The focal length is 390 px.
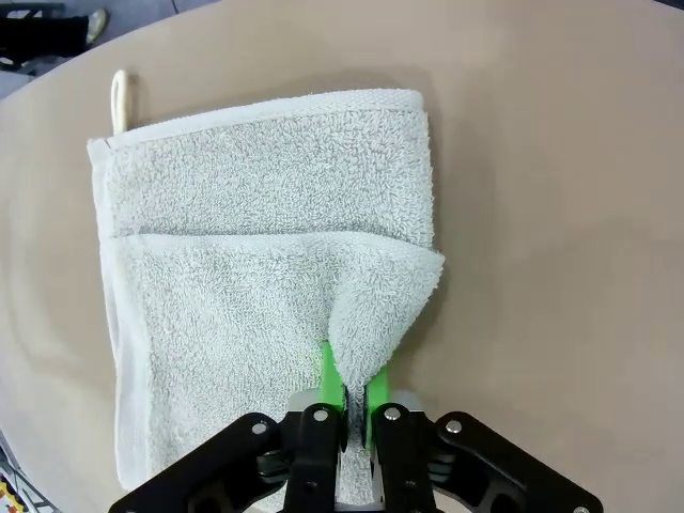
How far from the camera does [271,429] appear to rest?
9.9 centimetres

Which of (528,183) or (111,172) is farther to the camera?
(111,172)

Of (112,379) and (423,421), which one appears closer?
(423,421)

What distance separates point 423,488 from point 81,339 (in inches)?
10.51

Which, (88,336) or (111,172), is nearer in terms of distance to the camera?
(111,172)

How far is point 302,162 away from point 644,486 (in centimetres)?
23.5

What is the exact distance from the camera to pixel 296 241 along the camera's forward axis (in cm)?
13.8

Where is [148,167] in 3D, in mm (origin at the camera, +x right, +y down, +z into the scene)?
(-87, -44, 154)

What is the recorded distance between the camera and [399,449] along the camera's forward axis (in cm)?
8.9

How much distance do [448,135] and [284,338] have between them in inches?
3.88

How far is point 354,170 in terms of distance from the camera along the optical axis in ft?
0.424

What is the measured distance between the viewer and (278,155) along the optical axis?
0.136 metres

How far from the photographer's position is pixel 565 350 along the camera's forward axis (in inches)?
5.38

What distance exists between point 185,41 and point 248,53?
3.9 cm

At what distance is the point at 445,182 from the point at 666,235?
9.3cm

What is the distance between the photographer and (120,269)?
16.6 cm

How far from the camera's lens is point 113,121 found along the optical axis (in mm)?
174

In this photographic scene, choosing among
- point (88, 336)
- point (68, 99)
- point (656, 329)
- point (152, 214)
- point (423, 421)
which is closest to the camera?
point (423, 421)

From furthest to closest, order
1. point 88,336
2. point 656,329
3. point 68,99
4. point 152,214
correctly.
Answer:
point 88,336, point 68,99, point 152,214, point 656,329

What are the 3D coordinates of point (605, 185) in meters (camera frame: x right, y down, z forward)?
(0.096, -0.029, 0.117)

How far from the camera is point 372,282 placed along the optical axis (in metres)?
0.128

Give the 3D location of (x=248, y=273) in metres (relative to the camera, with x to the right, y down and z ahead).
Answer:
(-0.036, 0.003, 0.145)

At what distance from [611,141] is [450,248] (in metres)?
0.075
